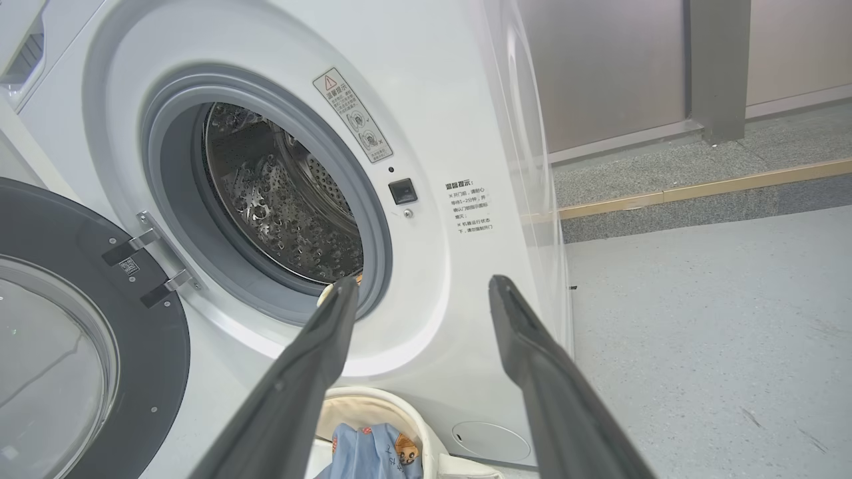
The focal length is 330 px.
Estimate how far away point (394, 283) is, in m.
0.374
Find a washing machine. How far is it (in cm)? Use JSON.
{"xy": [401, 191], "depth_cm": 30.2}
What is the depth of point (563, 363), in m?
0.072
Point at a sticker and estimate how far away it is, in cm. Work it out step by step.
Position in the image: (329, 84)
Edge pixels: (323, 74), (385, 157)
Apparent size = sqrt((385 - 323)**2 + (157 - 74)**2) = 104 px
True size ~ 8.2 cm
Distance from the camera = focal length * true size / apparent size = 330 * 8.2 / 104 = 26.0 cm
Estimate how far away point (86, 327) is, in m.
0.385
